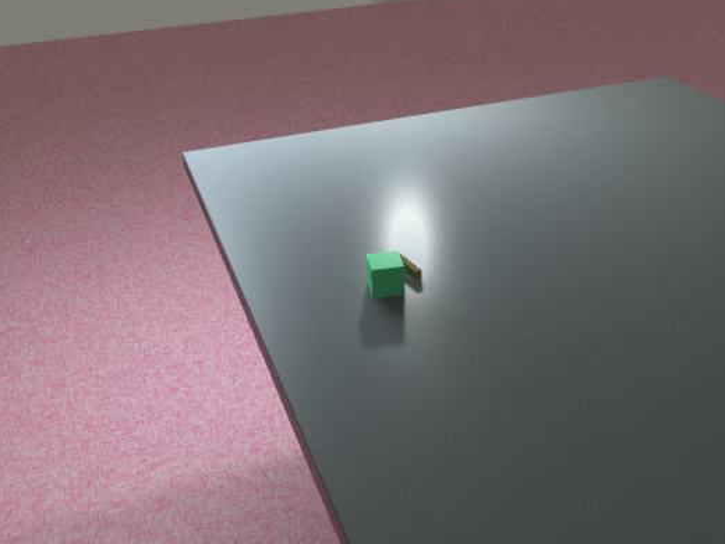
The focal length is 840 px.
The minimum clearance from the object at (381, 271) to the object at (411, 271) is 1.6 cm.
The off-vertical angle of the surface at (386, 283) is 0°.
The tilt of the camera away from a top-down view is 60°.
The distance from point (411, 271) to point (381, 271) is 6.8 cm.
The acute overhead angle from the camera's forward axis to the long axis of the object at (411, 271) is 27°.
